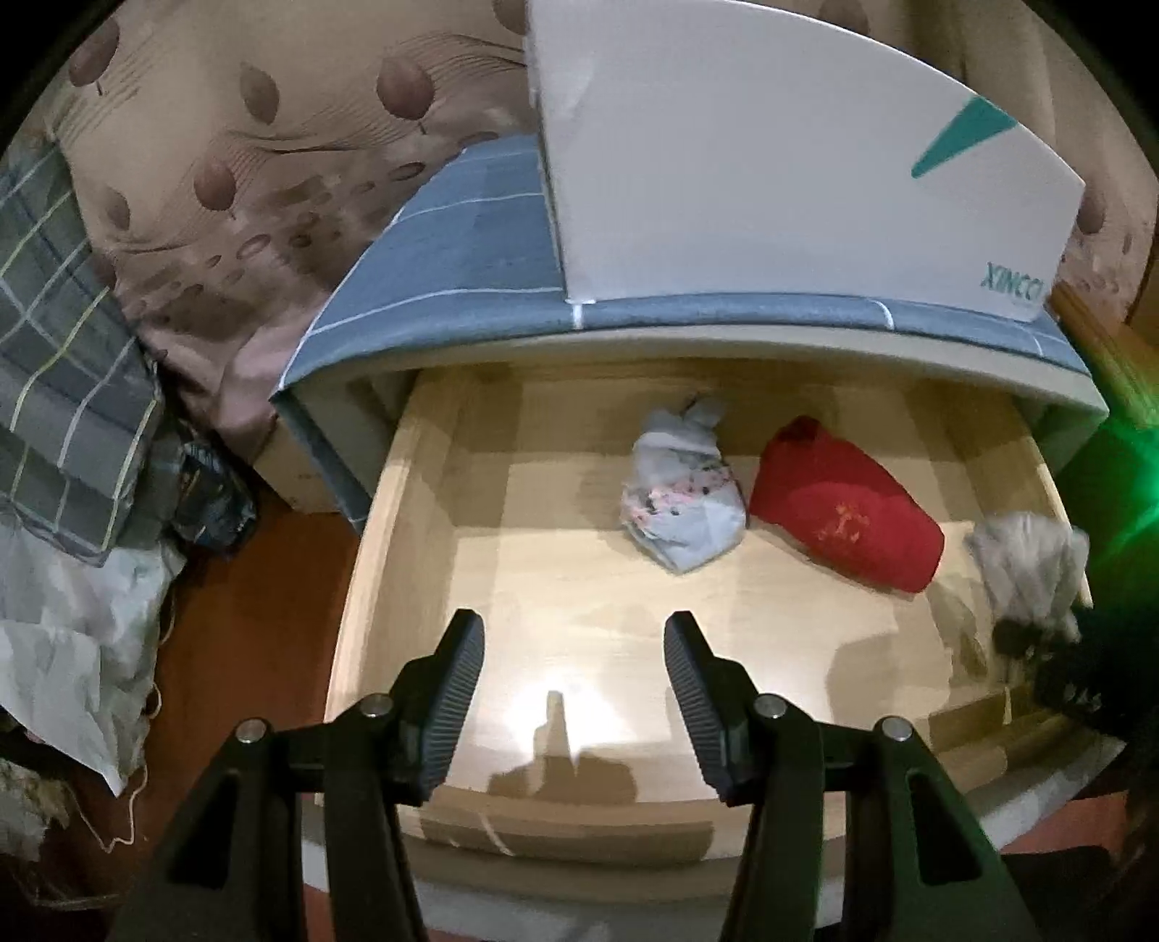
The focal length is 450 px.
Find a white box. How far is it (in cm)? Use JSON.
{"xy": [761, 159], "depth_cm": 11.4}
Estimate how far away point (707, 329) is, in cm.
15.2
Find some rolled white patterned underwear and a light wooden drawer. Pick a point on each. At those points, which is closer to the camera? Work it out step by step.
Rolled white patterned underwear: pixel (681, 499), depth ≈ 23.4 cm
Light wooden drawer: pixel (406, 522), depth ≈ 21.3 cm
Compare the depths: 21.3 < 23.4
Closer to the camera: light wooden drawer
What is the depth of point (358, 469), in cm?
23.9
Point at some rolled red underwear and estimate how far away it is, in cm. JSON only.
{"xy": [847, 507], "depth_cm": 21.8}
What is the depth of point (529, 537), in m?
0.274
